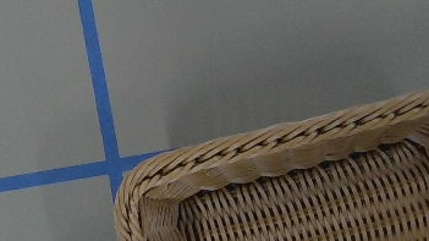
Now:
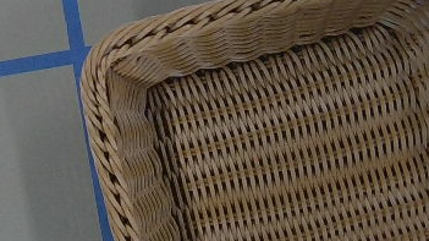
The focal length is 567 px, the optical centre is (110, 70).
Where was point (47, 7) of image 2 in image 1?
[84, 120]
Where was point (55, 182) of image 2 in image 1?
out of view
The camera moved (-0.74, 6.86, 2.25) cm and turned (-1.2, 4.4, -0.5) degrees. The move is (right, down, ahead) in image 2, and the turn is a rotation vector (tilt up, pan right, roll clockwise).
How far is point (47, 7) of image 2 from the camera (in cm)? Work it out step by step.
Match in image 1: (84, 120)
Lens distortion: small
With the camera's turn undone = (84, 120) rotated by (1.2, -4.4, 0.5) degrees = (40, 108)
Disparity in y = 108 - 7 = 101 px
Pixels from centre = 108 - 70 = 38 px
Depth = (focal length × move down - pixels from centre × move ahead) / disparity = (567 × 6.86 - 38 × 2.25) / 101 = (3889.62 - 85.5) / 101 = 3804.12 / 101 = 37.7 cm
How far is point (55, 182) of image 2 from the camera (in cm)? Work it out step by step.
Match in image 1: out of view, so can't triangulate
Depth ≈ 37.2 cm
